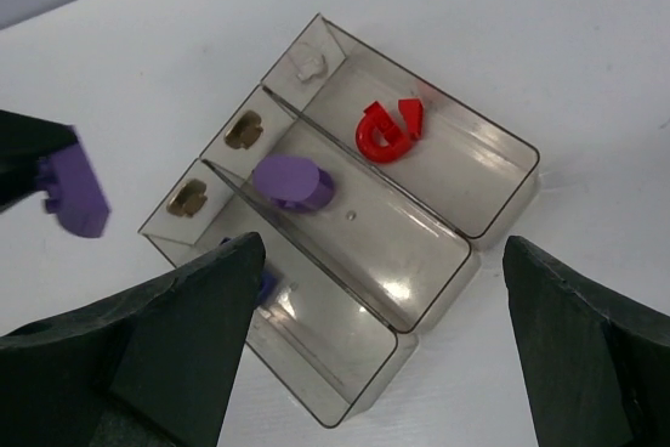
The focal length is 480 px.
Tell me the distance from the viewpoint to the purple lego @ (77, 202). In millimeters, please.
270 millimeters

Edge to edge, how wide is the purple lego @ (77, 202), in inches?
1.3 inches

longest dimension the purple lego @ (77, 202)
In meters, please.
0.051 meters

